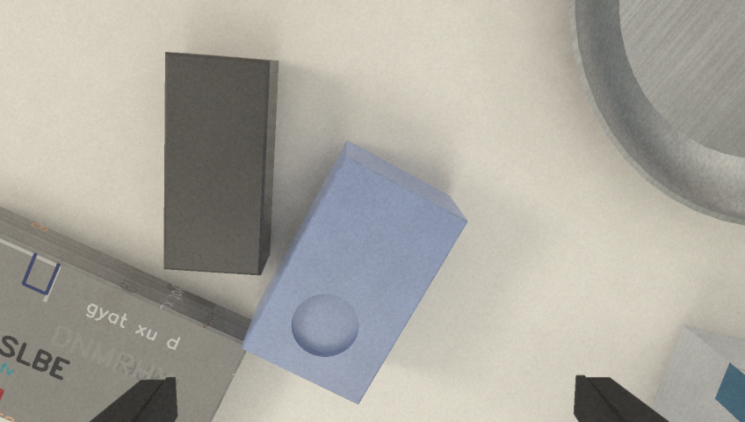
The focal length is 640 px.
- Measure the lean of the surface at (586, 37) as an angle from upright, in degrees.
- 52°
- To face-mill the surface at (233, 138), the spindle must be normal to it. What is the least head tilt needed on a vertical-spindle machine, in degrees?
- 0°
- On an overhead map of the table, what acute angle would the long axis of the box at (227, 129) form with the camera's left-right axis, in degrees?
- 85°
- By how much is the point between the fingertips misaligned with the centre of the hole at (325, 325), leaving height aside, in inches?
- 0.5 in
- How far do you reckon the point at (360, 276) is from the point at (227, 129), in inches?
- 2.1 in
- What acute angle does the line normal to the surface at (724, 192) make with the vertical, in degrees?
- 34°
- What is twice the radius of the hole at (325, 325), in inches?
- 0.7 in
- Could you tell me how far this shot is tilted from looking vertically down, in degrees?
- 13°
